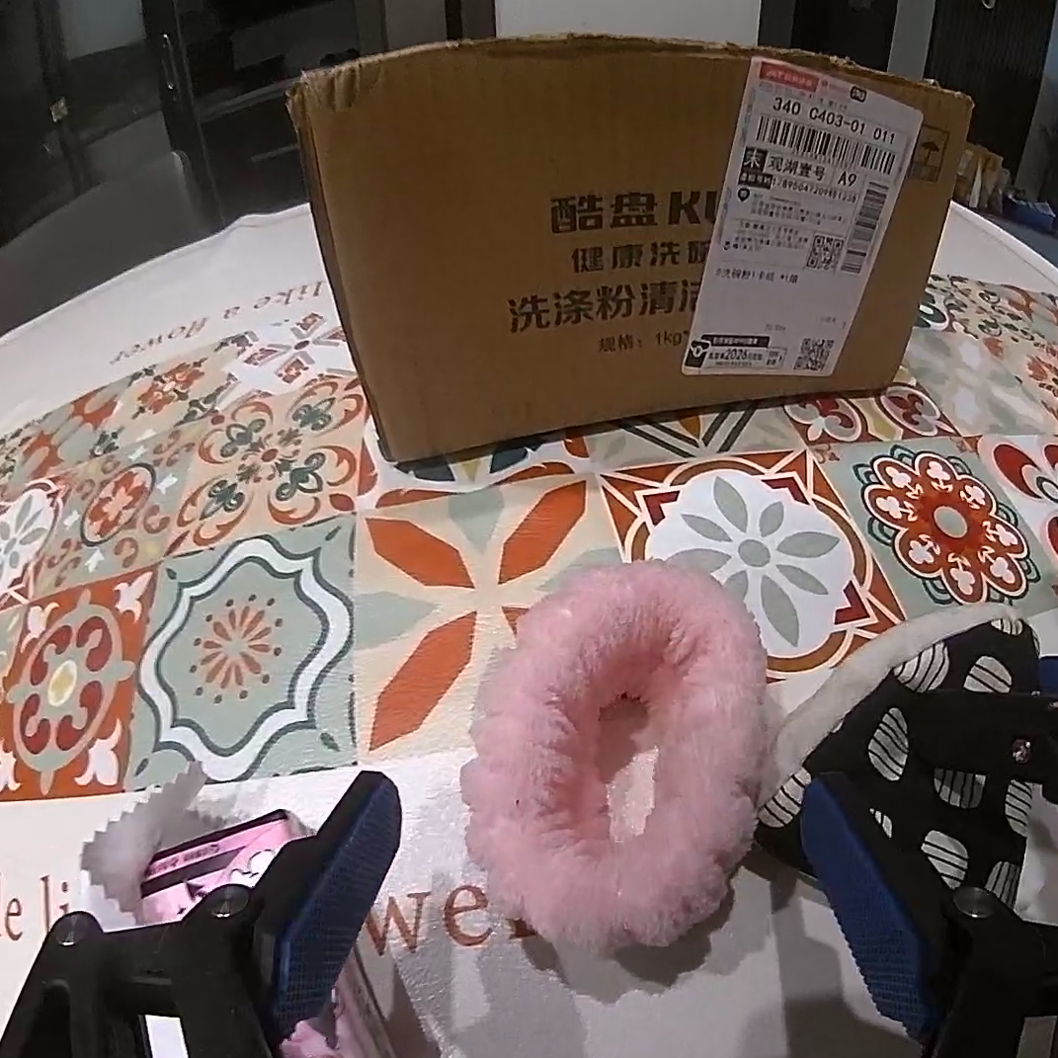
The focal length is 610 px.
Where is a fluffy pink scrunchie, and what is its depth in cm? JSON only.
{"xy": [659, 635], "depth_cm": 13.0}
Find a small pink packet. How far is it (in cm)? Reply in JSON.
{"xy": [341, 1054], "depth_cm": 9.5}
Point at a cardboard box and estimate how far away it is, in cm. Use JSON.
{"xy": [489, 185], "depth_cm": 13.7}
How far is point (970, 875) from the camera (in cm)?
11.6
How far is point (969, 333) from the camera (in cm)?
30.4
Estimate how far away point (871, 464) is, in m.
0.227
